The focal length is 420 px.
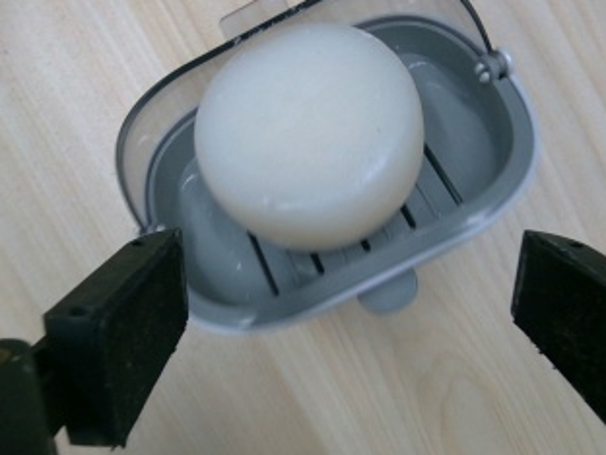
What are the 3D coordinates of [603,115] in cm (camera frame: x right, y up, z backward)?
(12.9, 4.8, -17.7)

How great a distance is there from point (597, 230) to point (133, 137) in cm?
20.6

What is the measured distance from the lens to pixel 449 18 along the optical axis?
173 millimetres

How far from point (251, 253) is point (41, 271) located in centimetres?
10.1

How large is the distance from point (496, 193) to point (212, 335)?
132 millimetres

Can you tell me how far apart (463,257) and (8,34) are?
8.49 inches

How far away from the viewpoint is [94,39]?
0.583ft

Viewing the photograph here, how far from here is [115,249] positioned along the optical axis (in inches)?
7.35

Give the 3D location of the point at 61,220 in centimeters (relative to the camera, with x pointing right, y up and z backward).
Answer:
(-10.5, 0.3, -18.6)

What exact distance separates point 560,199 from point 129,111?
0.19 metres

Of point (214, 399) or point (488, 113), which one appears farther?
point (214, 399)

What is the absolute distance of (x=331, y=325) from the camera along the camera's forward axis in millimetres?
188

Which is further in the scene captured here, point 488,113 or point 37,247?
point 37,247

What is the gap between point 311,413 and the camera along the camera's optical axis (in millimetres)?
193

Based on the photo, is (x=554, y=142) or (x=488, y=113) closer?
(x=488, y=113)

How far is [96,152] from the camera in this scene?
7.20 inches

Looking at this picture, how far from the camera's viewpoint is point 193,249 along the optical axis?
0.16 meters

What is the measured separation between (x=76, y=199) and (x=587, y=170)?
22.3cm

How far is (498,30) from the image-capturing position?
17.3cm

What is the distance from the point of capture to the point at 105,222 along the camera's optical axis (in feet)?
0.61

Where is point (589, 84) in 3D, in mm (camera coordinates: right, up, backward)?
(122, 61, -175)
